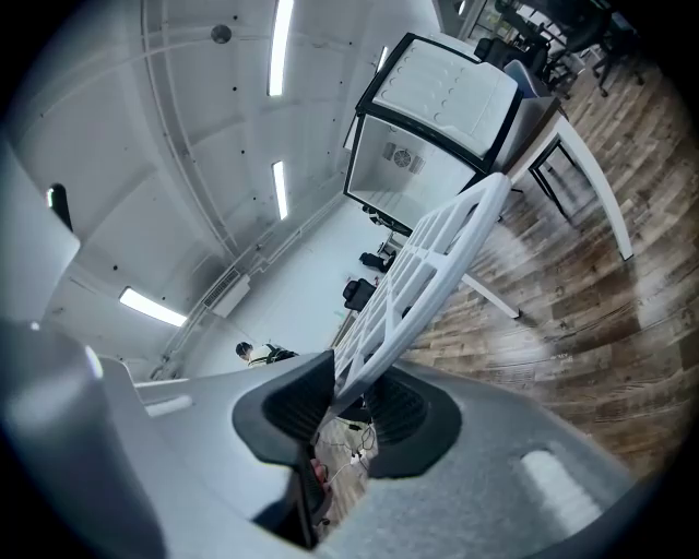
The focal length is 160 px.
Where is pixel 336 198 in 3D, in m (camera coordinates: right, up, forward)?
(-0.334, 2.027, 4.162)

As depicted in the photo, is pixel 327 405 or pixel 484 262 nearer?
pixel 327 405

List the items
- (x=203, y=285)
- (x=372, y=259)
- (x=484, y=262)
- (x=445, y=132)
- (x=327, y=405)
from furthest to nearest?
1. (x=372, y=259)
2. (x=203, y=285)
3. (x=484, y=262)
4. (x=445, y=132)
5. (x=327, y=405)

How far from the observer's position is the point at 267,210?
10.695 ft

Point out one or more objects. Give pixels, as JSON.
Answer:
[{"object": "shelf", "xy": [437, 257]}, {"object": "fridge", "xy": [443, 119]}]

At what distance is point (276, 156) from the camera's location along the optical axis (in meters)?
2.553

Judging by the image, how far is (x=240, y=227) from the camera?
2910 millimetres

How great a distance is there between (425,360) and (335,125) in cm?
466.9

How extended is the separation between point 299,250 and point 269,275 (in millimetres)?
932

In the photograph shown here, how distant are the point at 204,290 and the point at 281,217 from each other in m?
2.149

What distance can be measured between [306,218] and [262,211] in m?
1.000

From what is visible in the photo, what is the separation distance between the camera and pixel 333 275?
3845 millimetres

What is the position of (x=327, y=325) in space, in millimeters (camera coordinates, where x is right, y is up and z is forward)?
(-483, -1114, 3452)

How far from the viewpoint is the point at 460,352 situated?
102.9cm

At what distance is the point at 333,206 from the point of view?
442.3 centimetres

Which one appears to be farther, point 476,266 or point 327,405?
point 476,266

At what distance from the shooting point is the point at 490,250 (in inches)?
50.12

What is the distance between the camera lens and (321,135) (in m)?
2.994
